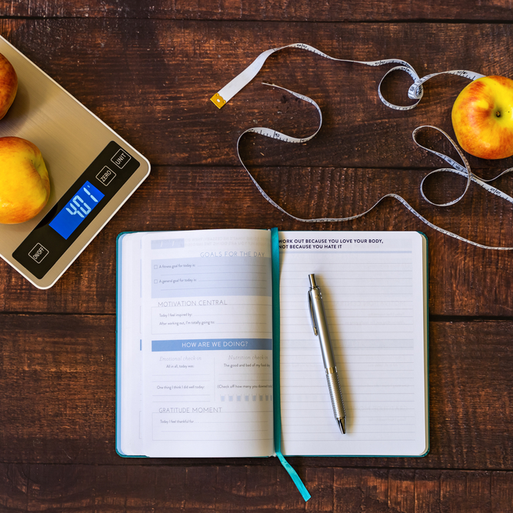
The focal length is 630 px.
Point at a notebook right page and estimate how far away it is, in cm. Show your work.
Position in the image: (359, 342)
Endpoints: (353, 231), (358, 454)
Apparent size = sqrt((358 - 353)^2 + (454 - 231)^2) = 223 px
Physical size ≈ 20.2 cm
Depth = focal length * physical size / apparent size = 630 * 20.2 / 223 = 57.1 cm
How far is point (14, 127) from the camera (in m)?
0.577
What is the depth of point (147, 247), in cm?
57.6
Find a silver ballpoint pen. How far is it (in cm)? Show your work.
Position in the image: (327, 351)
Endpoints: (310, 274), (344, 433)
Apparent size = sqrt((344 - 310)^2 + (433 - 274)^2) = 163 px
Physical size ≈ 14.4 cm
Depth = focal length * physical size / apparent size = 630 * 14.4 / 163 = 55.7 cm
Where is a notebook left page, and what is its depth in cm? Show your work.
Position in the image: (205, 344)
Endpoints: (205, 230), (205, 456)
Apparent size = 456 - 230 = 226 px
Physical size ≈ 20.2 cm
Depth = focal length * physical size / apparent size = 630 * 20.2 / 226 = 56.3 cm
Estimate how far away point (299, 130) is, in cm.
58.8
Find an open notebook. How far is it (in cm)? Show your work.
Position in the image: (268, 347)
Endpoints: (118, 344), (425, 342)
Apparent size = sqrt((425 - 118)^2 + (344 - 342)^2) = 307 px
Physical size ≈ 27.7 cm
Depth = focal length * physical size / apparent size = 630 * 27.7 / 307 = 56.8 cm
